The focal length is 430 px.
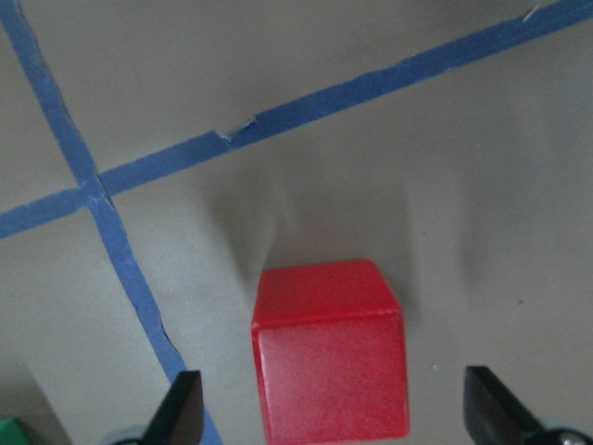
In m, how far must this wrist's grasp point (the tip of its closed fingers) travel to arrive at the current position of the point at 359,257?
0.050

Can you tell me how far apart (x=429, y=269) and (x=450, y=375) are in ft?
0.175

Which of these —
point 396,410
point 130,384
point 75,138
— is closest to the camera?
point 396,410

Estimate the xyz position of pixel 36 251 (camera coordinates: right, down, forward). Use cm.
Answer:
(-10.8, 1.2, 17.7)

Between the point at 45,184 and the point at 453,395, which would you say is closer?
the point at 45,184

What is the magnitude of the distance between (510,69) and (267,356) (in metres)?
0.139

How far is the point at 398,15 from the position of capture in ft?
0.522

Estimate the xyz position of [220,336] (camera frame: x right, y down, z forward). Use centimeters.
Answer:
(-3.4, 5.0, 18.8)

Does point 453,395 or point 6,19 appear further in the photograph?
point 453,395

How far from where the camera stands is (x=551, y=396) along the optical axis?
0.655 feet

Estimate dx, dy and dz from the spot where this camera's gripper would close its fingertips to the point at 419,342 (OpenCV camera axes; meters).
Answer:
(0.042, -0.004, 0.031)

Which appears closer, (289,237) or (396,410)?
(396,410)

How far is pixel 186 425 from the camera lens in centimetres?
12.7

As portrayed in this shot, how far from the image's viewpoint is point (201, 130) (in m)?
0.167

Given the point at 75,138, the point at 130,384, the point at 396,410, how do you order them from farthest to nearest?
the point at 130,384, the point at 75,138, the point at 396,410

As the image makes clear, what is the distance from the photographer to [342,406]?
140 mm

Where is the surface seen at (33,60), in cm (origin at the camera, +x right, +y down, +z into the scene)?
(-9.9, -6.0, 16.0)

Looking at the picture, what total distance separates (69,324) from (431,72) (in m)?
0.181

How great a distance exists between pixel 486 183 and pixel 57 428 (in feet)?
0.719

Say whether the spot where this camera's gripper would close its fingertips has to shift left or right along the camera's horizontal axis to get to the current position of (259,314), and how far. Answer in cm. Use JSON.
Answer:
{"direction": "left", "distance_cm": 2.4}

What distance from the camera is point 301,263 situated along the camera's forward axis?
18.2 cm

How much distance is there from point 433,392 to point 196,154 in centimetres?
14.9

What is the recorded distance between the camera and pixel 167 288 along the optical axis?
0.183m

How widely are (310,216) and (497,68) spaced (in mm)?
91

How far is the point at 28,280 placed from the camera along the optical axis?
18.0 cm

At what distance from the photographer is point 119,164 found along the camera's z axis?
17.0 centimetres

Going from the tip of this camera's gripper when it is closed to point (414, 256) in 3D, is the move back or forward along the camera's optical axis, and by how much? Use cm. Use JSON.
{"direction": "forward", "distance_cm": 2.2}
